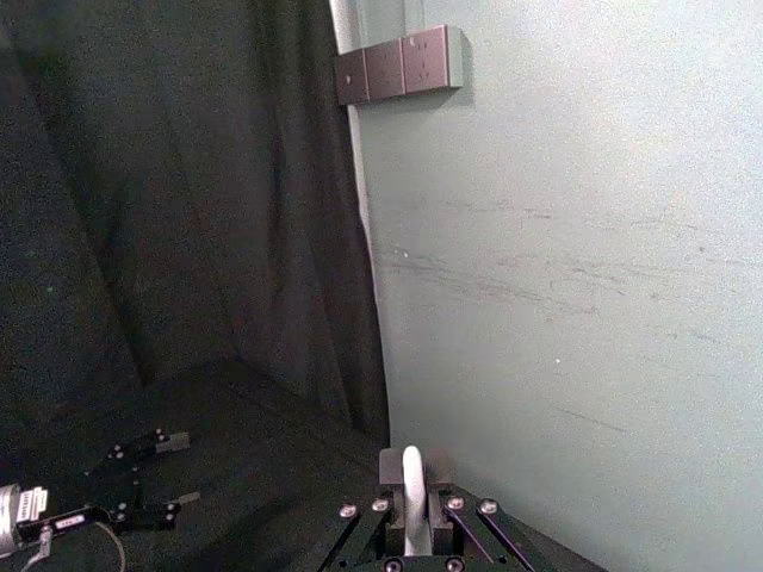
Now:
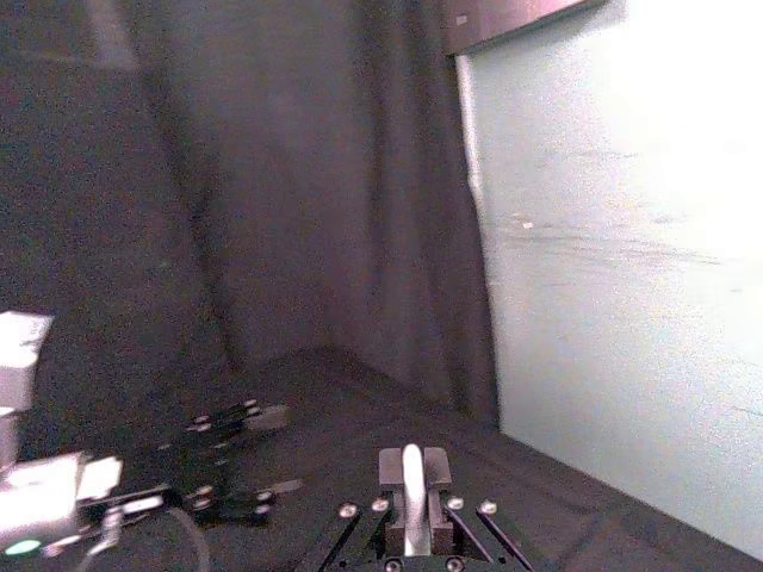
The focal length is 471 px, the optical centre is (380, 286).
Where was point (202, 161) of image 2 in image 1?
[107, 196]
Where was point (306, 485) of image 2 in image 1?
[208, 492]
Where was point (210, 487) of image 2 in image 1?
[128, 503]
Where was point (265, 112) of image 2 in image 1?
[169, 151]
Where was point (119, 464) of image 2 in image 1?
[46, 492]
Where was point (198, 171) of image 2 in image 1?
[104, 205]
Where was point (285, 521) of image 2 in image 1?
[189, 524]
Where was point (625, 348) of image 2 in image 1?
[479, 360]
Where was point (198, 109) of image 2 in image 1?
[102, 148]
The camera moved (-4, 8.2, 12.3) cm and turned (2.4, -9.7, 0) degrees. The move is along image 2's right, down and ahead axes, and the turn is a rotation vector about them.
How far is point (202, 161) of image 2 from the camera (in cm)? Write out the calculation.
Match in image 1: (107, 196)
Lens distortion: small
Corrected for the turn = (107, 196) rotated by (-2.4, 9.7, 0) degrees = (206, 222)
Disparity in y = 222 - 161 = 61 px
Pixels from centre = 222 - 286 = -64 px
Depth = (focal length * move down - pixels from centre * move ahead) / disparity = (471 * 8.2 - (-64) * 12.3) / 61 = (3862.2 - (-787.2)) / 61 = 4649.4 / 61 = 76.2 cm
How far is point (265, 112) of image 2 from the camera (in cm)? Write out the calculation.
Match in image 1: (169, 151)
Lens distortion: small
Corrected for the turn = (169, 151) rotated by (-2.4, 9.7, 0) degrees = (260, 179)
Disparity in y = 179 - 112 = 67 px
Pixels from centre = 179 - 286 = -107 px
Depth = (focal length * move down - pixels from centre * move ahead) / disparity = (471 * 8.2 - (-107) * 12.3) / 67 = (3862.2 - (-1316.1)) / 67 = 5178.3 / 67 = 77.3 cm
